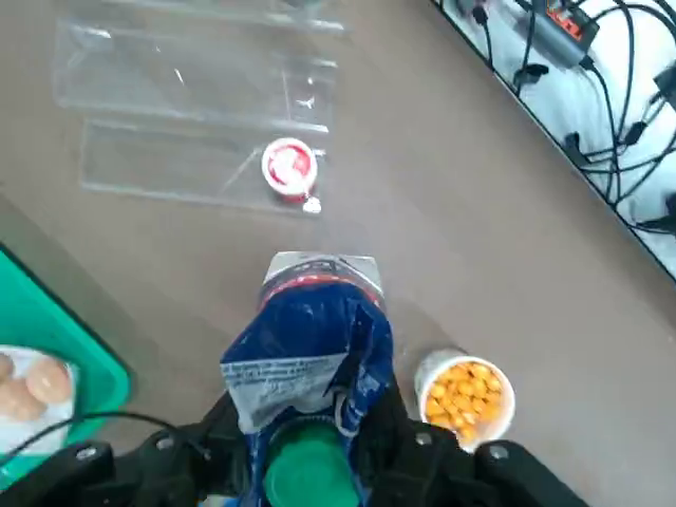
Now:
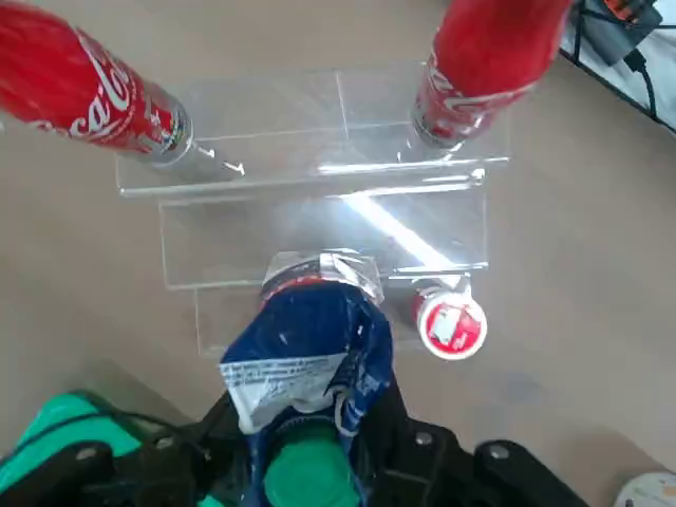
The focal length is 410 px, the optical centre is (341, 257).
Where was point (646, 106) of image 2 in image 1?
[486, 56]
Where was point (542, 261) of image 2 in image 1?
[389, 162]
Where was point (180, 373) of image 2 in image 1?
[59, 206]
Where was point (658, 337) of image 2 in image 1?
[469, 240]
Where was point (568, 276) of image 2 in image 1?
[408, 178]
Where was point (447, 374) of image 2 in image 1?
[298, 244]
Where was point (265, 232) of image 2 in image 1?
[161, 93]
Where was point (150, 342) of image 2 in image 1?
[35, 173]
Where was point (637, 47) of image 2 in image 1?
[485, 7]
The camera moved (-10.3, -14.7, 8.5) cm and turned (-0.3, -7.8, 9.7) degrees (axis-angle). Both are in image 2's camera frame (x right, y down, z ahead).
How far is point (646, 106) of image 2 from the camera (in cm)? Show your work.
Same point in image 1: (486, 56)
Lens distortion: small
Without the rotation = (486, 56) rotated by (0.3, 7.8, -9.7) degrees = (513, 15)
Disparity in x = 513 - 646 = -133 px
Pixels from centre = 513 - 341 = 172 px
Depth = (focal length * move right - pixels from centre * move ahead) / disparity = (410 * (-10.3) - 172 * 8.5) / (-133) = (-4223 - 1462) / (-133) = -5685 / (-133) = 42.7 cm
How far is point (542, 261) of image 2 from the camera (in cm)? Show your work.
Same point in image 1: (389, 162)
Lens distortion: small
Without the rotation = (389, 162) rotated by (0.3, 7.8, -9.7) degrees = (429, 146)
Disparity in y = 146 - 261 = -115 px
Pixels from centre = 146 - 257 = -111 px
Depth = (focal length * move down - pixels from centre * move ahead) / disparity = (410 * (-14.7) - (-111) * 8.5) / (-115) = (-6027 - (-943.5)) / (-115) = -5083.5 / (-115) = 44.2 cm
